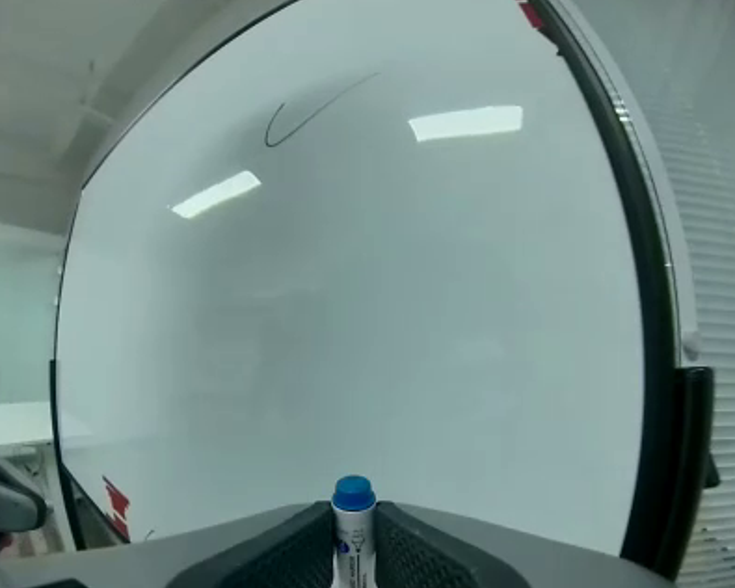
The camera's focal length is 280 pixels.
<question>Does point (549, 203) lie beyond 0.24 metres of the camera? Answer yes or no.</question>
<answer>No</answer>
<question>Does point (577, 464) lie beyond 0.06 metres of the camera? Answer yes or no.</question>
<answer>Yes</answer>
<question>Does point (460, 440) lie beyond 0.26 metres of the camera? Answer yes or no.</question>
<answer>No</answer>
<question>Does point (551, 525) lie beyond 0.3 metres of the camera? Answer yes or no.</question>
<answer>No</answer>
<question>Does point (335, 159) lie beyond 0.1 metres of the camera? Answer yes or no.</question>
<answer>Yes</answer>
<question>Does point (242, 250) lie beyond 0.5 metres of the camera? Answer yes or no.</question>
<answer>No</answer>
